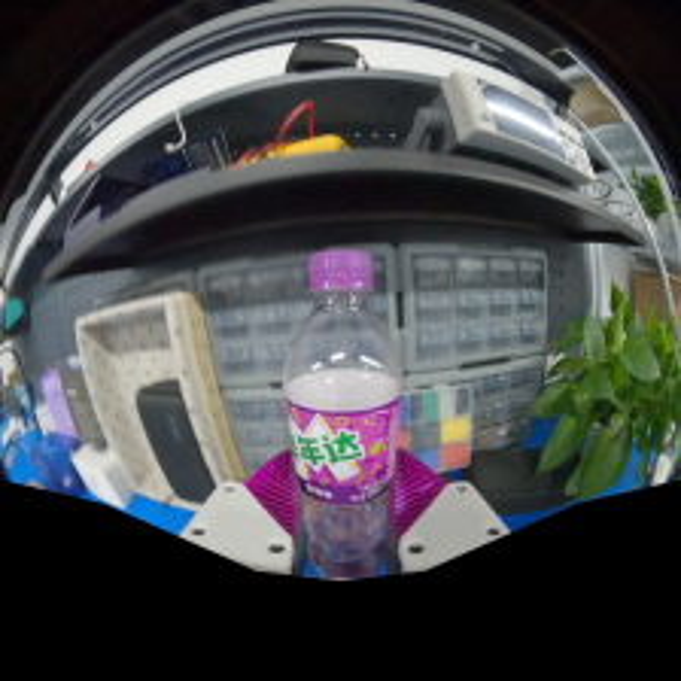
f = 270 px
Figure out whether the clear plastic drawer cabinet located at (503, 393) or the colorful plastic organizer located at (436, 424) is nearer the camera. colorful plastic organizer
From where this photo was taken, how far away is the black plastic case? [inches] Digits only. 11.2
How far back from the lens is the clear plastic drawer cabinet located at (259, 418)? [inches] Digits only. 15.4
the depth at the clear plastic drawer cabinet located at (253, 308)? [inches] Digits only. 13.8
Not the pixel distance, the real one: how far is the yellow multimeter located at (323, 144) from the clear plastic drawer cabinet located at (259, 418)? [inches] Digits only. 15.1
